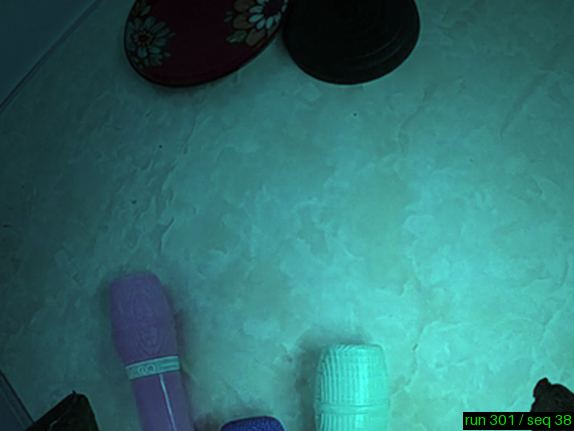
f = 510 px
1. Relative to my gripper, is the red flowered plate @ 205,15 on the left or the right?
I'd say left.
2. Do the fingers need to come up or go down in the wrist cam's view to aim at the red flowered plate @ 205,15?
The gripper should go up.
